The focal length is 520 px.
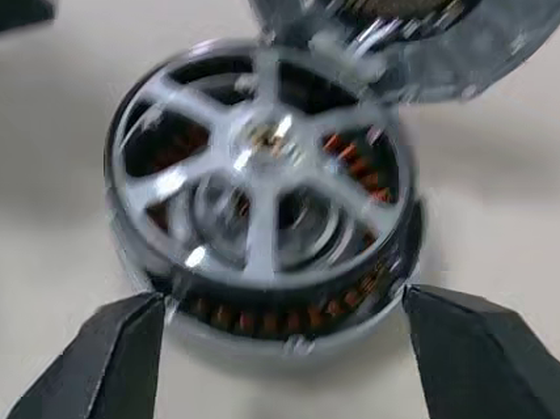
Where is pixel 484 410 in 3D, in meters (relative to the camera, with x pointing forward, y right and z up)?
(0.075, 0.029, -0.029)

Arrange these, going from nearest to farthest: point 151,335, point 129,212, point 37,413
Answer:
point 37,413, point 151,335, point 129,212

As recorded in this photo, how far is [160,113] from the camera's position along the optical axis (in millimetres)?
143

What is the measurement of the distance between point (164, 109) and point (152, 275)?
0.046 m

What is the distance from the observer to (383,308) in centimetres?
14.0

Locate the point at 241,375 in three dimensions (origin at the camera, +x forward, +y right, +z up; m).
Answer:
(0.144, -0.011, -0.047)

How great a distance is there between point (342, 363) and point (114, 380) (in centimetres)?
9.4

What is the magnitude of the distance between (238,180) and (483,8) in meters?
0.074

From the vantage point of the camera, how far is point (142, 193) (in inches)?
5.20

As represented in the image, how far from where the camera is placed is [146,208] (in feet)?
0.432

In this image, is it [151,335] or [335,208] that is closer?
[151,335]

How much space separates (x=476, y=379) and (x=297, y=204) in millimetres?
72

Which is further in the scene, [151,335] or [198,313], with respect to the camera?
[198,313]

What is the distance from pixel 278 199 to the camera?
0.451 ft

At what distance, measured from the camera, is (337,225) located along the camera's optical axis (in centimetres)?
13.9

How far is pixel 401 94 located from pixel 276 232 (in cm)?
5.7

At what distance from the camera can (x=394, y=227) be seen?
5.38 inches

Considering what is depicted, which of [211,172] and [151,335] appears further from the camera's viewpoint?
[211,172]

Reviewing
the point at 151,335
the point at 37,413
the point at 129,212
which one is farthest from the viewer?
the point at 129,212

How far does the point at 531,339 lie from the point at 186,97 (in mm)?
103

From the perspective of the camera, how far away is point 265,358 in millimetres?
147

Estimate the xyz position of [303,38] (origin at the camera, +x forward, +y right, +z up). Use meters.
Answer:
(0.156, 0.007, 0.050)

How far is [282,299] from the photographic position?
5.05 inches
